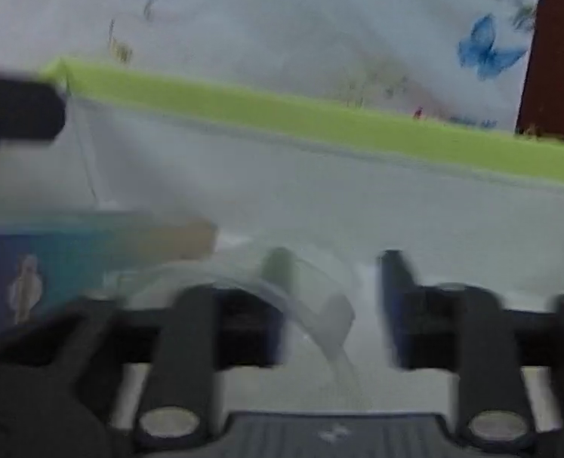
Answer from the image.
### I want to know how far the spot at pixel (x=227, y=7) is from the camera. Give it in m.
About 0.321 m

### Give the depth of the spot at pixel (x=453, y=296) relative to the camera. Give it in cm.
About 9.6 cm

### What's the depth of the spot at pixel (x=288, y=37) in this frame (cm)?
About 32.1 cm

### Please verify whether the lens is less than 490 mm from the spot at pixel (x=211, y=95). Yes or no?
Yes

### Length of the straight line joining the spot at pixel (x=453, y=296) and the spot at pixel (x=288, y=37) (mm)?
About 259 mm

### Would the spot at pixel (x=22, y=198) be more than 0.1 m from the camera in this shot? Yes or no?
Yes

